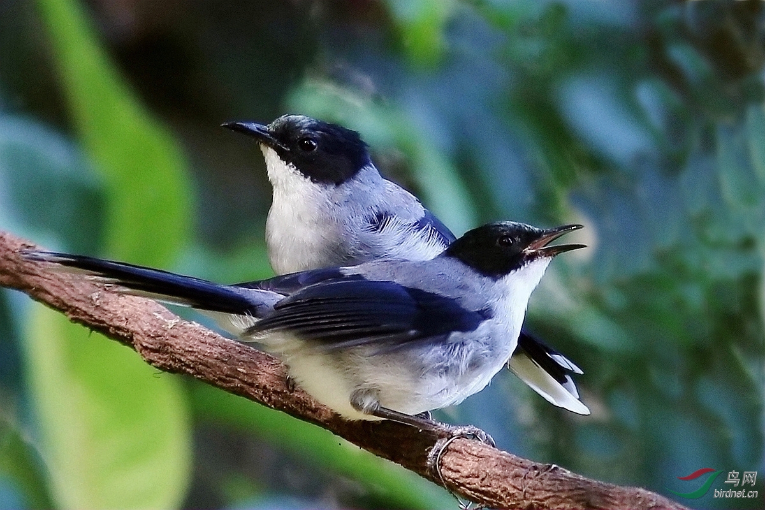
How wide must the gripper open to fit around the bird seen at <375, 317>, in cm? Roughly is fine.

It measures about 6 cm.

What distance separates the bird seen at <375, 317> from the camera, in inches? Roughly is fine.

Roughly 16 in.

